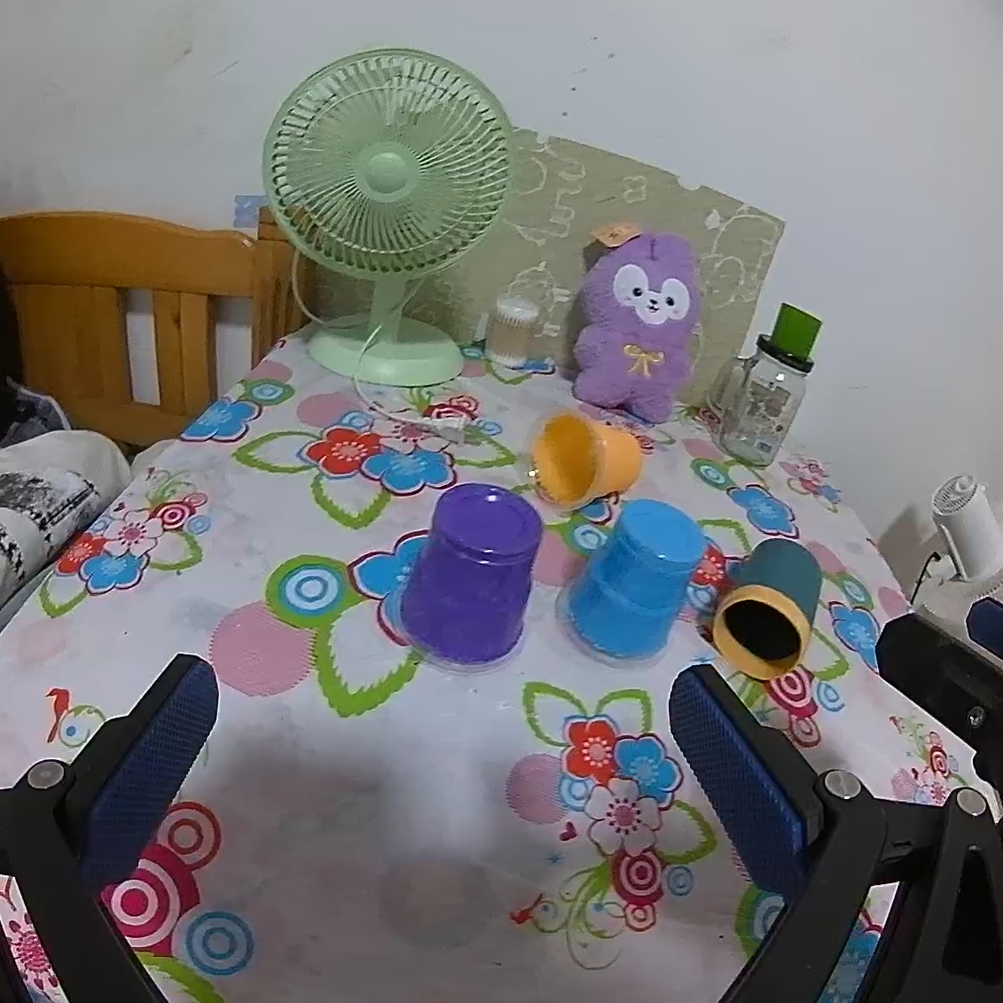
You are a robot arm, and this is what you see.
> Suppose a coordinate system puts the purple cup near (x=466, y=591) at a higher x than the blue plastic cup near (x=623, y=603). Toward which image side, left or right, does x increase?
left
> If this photo were flipped horizontally, which side would the wooden headboard near (x=67, y=267) be on, left or right?
right
> Which side of the purple cup near (x=466, y=591), left or right from the camera's view, can a gripper come in from sideways with no risk of bumping the blue plastic cup near (x=623, y=603)?
left
